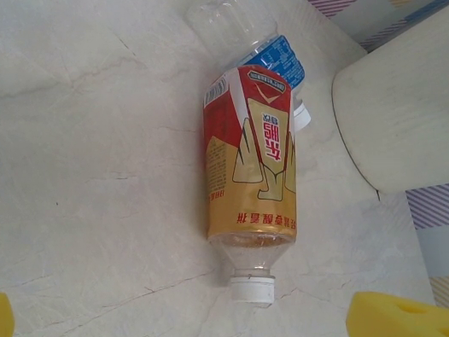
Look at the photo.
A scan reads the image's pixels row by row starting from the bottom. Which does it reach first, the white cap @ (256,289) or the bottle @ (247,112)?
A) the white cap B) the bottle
A
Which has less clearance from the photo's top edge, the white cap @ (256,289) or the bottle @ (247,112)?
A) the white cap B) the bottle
B
